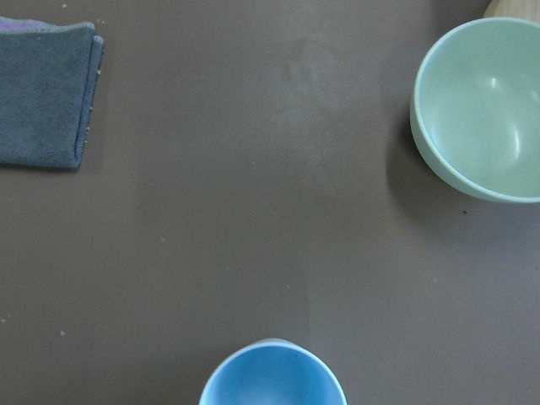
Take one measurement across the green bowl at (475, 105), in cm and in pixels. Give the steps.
Real span ≈ 12.5 cm
Edges: (475, 20), (475, 196)
Span in pixels = 196 - 20 = 176 px
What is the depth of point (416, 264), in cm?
29.6
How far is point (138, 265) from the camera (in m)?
0.297
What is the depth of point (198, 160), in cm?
31.4
